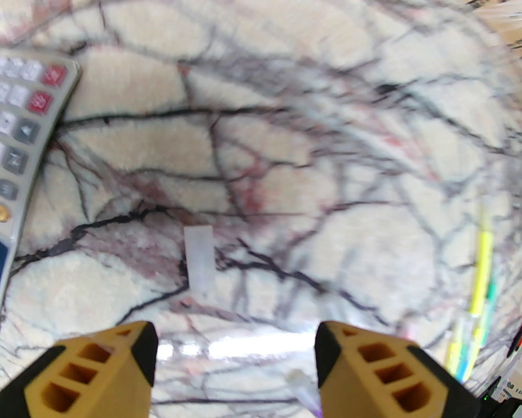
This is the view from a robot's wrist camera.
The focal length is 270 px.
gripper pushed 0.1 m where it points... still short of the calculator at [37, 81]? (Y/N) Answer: N.
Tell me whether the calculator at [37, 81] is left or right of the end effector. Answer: Pretty sure it's left.
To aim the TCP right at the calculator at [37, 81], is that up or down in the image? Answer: Up, as the camera sees it.
